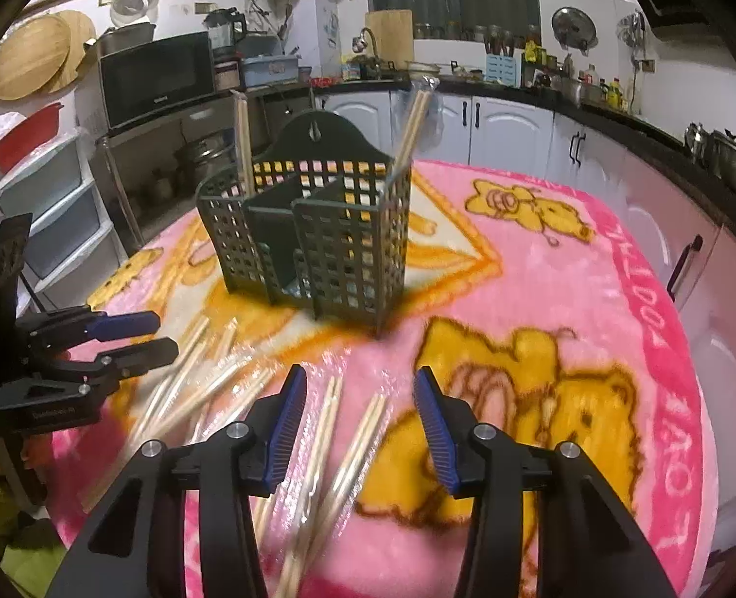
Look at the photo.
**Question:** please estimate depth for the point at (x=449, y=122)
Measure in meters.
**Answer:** About 1.246 meters

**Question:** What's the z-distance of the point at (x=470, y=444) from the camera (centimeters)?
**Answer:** About 7.5 centimeters

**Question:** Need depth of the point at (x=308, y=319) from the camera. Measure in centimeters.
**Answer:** About 25.9 centimeters

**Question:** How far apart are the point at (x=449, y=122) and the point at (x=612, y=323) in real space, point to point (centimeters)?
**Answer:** About 136.3 centimeters

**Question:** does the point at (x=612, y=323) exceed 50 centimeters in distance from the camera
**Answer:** No

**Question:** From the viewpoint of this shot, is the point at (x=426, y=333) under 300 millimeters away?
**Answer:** Yes

